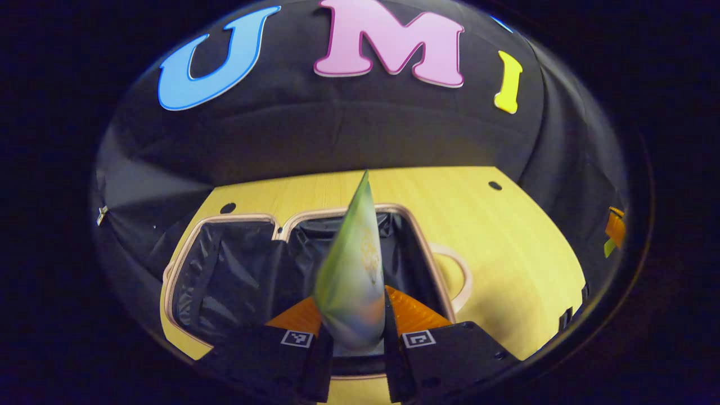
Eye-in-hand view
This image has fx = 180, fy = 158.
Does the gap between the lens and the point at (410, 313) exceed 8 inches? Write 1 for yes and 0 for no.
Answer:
0
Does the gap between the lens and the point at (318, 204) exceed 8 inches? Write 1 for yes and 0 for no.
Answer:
1
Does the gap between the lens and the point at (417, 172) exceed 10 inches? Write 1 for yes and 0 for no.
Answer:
1
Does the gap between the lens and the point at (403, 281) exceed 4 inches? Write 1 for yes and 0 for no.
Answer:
1
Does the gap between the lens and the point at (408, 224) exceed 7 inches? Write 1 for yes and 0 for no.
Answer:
1
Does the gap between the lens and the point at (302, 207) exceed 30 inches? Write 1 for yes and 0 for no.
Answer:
0
